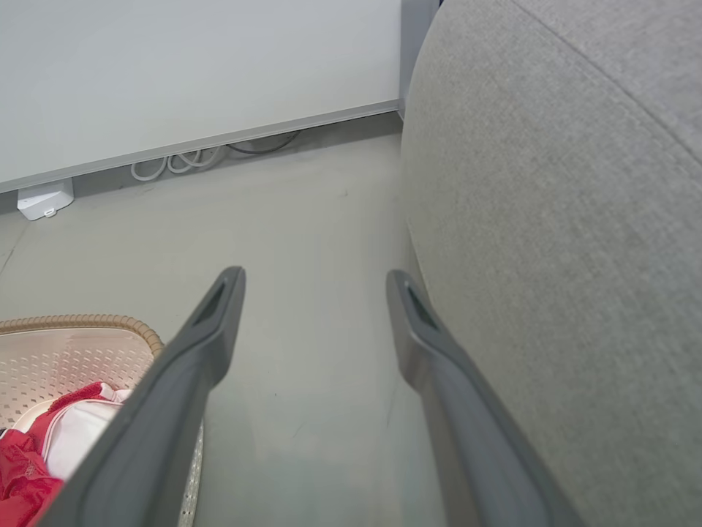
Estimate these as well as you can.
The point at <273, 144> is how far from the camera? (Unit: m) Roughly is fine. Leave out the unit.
0.69
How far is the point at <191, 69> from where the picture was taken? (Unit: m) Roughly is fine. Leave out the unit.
0.49
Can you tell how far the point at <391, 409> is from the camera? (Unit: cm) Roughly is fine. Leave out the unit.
39
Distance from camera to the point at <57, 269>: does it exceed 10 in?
yep
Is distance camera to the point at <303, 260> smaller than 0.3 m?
nope
